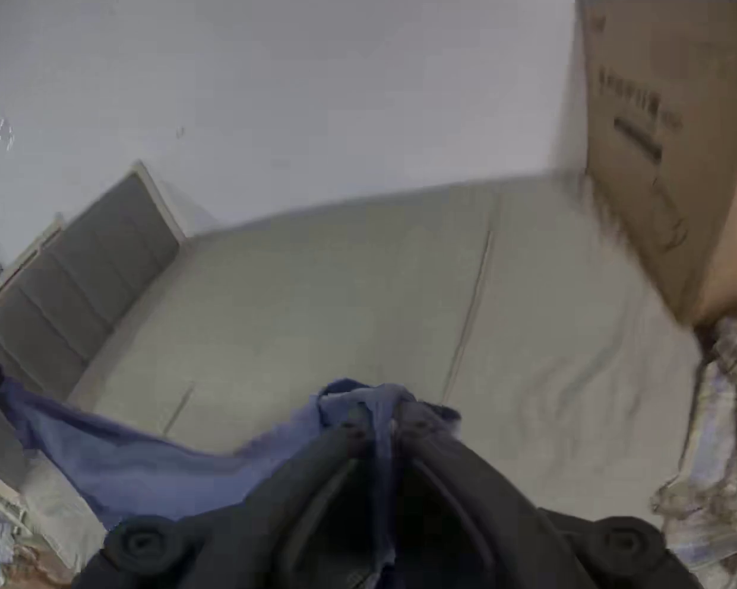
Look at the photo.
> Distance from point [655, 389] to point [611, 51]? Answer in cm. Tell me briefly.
Measured point to point, point [611, 51] and point [655, 389] are 65.7cm apart.
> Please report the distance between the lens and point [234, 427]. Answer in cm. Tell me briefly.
Point [234, 427] has a depth from the camera of 52.8cm.
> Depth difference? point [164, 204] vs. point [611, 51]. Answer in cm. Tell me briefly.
Compared with point [611, 51], point [164, 204] is farther from the lens by 72.9cm.
